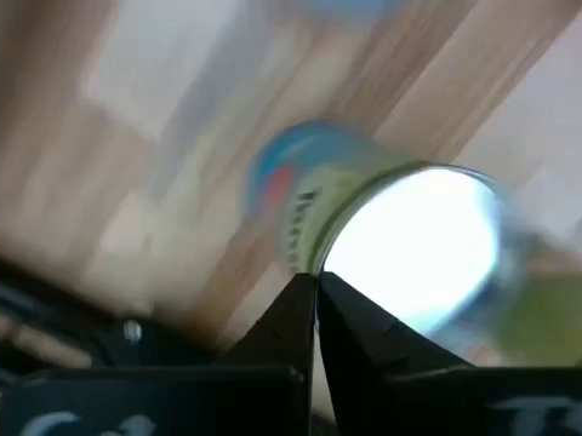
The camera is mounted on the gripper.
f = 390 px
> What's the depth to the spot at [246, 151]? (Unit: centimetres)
approx. 20.2 centimetres
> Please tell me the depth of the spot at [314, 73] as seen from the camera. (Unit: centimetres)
approx. 19.0 centimetres
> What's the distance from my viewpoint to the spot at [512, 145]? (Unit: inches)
approx. 8.4 inches
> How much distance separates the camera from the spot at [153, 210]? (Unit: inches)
approx. 8.3 inches
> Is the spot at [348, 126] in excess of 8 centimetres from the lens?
yes
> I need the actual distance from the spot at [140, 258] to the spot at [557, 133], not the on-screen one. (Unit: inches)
approx. 9.4 inches
